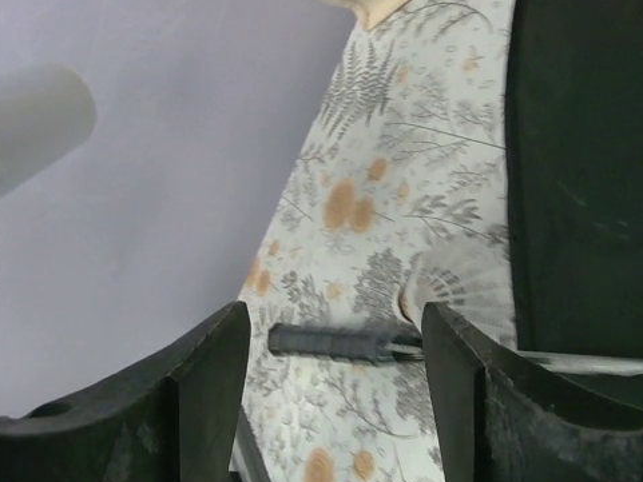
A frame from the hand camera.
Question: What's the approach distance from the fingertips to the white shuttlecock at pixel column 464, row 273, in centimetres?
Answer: Only counting the approach direction, the white shuttlecock at pixel column 464, row 273 is forward of the fingertip plane by 11.0 cm.

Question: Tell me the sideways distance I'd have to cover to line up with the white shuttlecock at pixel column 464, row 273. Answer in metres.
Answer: Measured sideways from the fingers, the position of the white shuttlecock at pixel column 464, row 273 is 0.078 m right.

